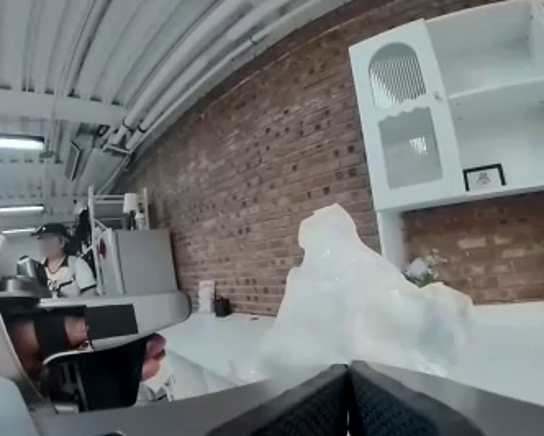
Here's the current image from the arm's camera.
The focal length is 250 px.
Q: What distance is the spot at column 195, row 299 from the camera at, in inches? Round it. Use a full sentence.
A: The spot at column 195, row 299 lies at roughly 86 in from the camera.
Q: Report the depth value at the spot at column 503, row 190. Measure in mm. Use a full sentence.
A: The distance from the camera to the spot at column 503, row 190 is 494 mm.
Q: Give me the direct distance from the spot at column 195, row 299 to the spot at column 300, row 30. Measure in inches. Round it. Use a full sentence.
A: The distance from the spot at column 195, row 299 to the spot at column 300, row 30 is 86 in.
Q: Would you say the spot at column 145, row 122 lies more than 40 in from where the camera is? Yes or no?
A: yes
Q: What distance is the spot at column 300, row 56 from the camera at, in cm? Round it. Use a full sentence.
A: The depth of the spot at column 300, row 56 is 139 cm.
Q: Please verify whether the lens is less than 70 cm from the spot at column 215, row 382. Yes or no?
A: no
